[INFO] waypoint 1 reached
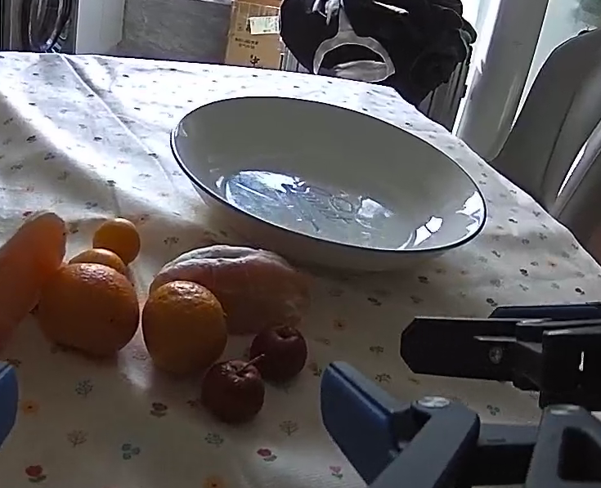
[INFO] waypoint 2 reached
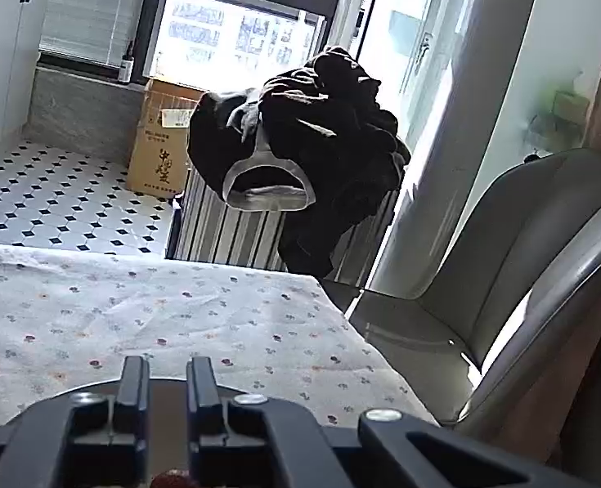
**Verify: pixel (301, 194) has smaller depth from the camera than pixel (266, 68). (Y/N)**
Y.

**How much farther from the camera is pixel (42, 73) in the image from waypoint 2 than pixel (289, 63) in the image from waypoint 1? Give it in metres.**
1.07

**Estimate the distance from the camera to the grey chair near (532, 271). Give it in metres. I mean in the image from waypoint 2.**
1.08

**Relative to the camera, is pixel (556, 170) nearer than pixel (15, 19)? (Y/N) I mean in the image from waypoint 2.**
Y.

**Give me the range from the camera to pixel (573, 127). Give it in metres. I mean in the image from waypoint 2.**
1.22

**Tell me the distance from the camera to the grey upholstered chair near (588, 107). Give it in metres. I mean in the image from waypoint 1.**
1.15

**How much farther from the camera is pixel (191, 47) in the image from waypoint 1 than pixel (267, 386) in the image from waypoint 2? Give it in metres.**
2.40

